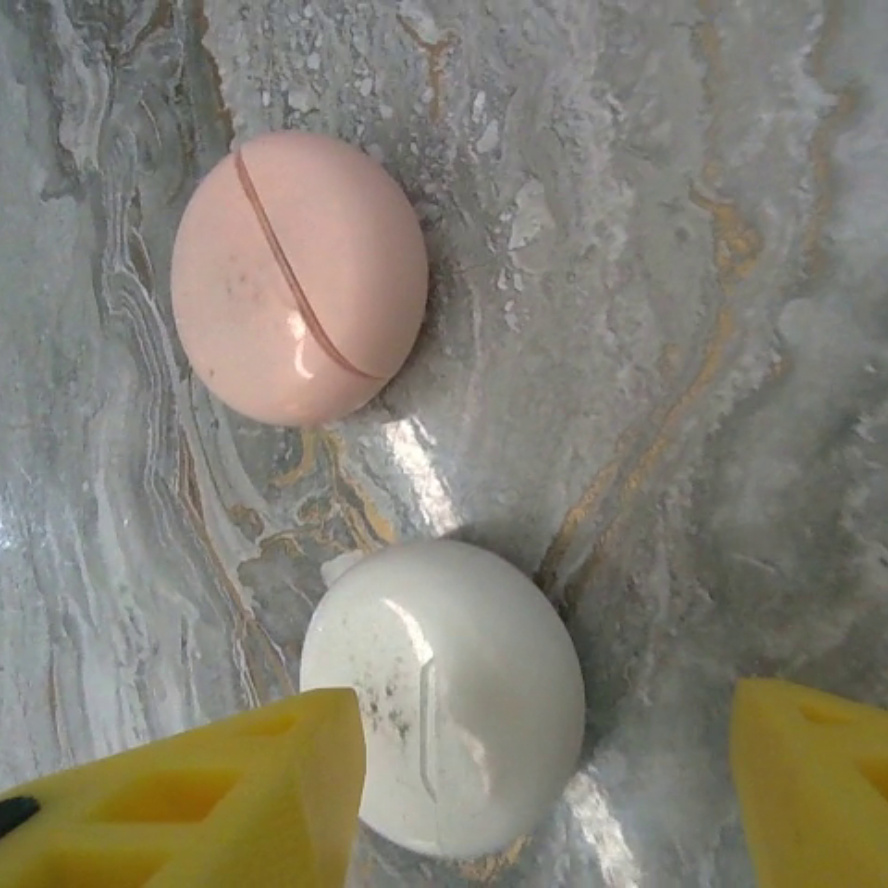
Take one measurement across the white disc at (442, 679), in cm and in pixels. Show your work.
True size: about 4.7 cm
Edges: (383, 549), (515, 837)
Apparent size = sqrt((515 - 383)^2 + (837 - 549)^2) = 317 px
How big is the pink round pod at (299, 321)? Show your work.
True size: about 4.7 cm
Edges: (299, 134), (299, 424)
Apparent size = 424 - 134 = 290 px
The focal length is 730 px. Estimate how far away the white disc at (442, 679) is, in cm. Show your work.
Depth = focal length * true size / apparent size = 730 * 4.7 / 317 = 10.8 cm
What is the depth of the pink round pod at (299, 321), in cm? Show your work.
Depth = focal length * true size / apparent size = 730 * 4.7 / 290 = 11.8 cm
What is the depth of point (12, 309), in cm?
18.7
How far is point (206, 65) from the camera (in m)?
0.150
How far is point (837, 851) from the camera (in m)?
0.063
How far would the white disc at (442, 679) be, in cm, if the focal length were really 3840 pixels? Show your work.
Depth = focal length * true size / apparent size = 3840 * 4.7 / 317 = 56.9 cm
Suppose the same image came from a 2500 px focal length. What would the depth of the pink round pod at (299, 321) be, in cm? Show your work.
Depth = focal length * true size / apparent size = 2500 * 4.7 / 290 = 40.5 cm
